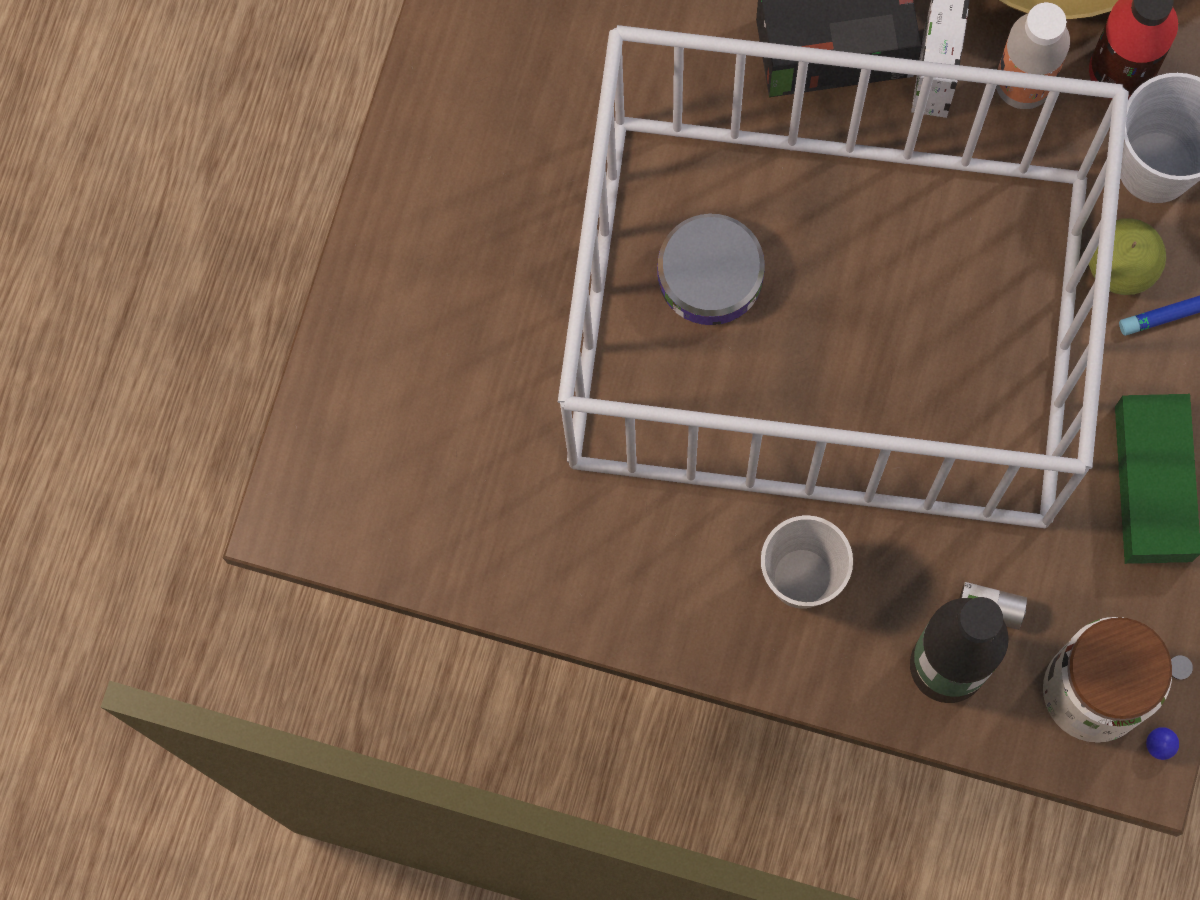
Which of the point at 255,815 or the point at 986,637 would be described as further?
the point at 255,815

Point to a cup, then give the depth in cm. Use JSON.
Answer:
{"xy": [1162, 138], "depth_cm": 226.1}

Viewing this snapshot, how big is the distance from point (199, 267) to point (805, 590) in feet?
3.979

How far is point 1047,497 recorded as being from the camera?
2190 millimetres

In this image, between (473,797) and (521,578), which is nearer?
(473,797)

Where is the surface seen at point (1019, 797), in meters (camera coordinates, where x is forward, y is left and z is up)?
(3.031, -0.456, -0.377)

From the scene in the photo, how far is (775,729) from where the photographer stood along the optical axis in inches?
120.19

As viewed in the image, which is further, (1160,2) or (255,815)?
(255,815)

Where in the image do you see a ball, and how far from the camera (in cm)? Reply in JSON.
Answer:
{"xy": [1162, 743], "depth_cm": 213.4}

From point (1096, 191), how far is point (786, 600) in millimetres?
390

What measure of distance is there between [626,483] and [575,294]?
9.34 inches

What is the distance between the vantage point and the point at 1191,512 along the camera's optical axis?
2159 millimetres

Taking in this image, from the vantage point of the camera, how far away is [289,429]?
2.227 m

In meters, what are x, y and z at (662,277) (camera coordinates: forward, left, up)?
(2.214, -0.050, 0.137)

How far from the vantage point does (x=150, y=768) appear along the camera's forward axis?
305.8 centimetres

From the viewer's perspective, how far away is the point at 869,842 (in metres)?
3.024

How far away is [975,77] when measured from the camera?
2.054m

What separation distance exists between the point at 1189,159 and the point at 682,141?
41.0 cm

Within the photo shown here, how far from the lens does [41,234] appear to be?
10.476 feet
